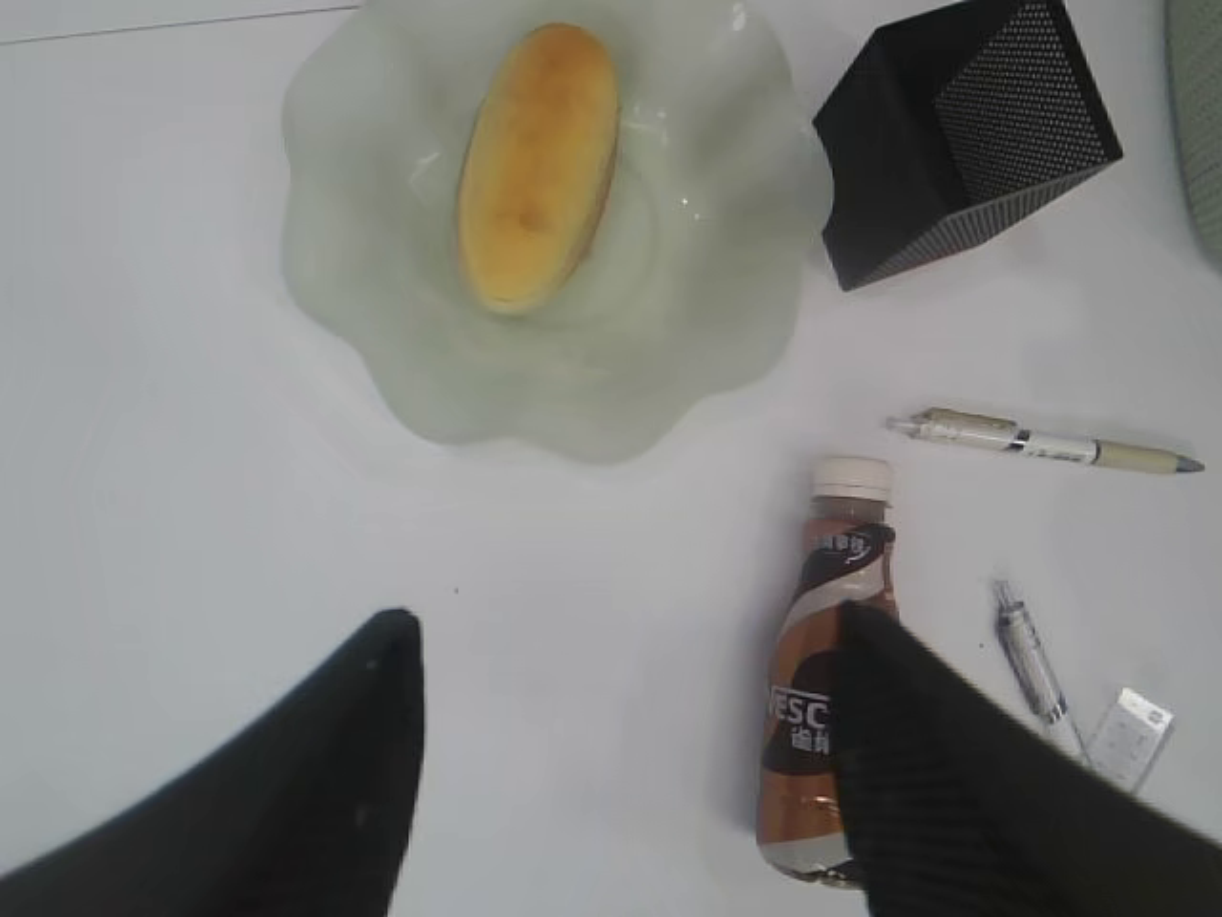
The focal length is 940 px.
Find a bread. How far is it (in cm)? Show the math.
Position in the image: (541, 157)
Edges: (468, 152), (608, 187)
Size in the image = √((608 − 468)² + (187 − 152)²) = 144 px
Real size ≈ 5.7 cm
Distance = focal length × real size ÷ size in the image = 940 × 5.7 ÷ 144 = 37.2 cm
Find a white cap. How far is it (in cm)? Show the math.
Position in the image: (842, 476)
Edges: (814, 474), (892, 481)
Size in the image = √((892 − 814)² + (481 − 474)²) = 78 px
Real size ≈ 3.1 cm
Distance = focal length × real size ÷ size in the image = 940 × 3.1 ÷ 78 = 37.4 cm
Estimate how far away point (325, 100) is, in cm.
36.8
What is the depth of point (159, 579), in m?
0.394
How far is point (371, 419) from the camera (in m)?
0.408
